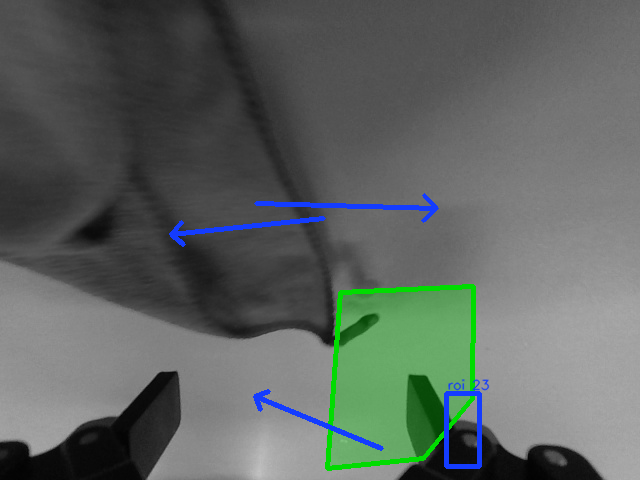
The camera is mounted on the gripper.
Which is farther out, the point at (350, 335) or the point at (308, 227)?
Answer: the point at (350, 335)
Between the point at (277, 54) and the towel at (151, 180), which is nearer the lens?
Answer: the point at (277, 54)
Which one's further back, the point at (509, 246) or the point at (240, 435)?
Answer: the point at (240, 435)
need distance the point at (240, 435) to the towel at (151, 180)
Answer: 273 mm
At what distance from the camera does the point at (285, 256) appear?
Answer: 169 mm
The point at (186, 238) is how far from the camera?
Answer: 161 mm
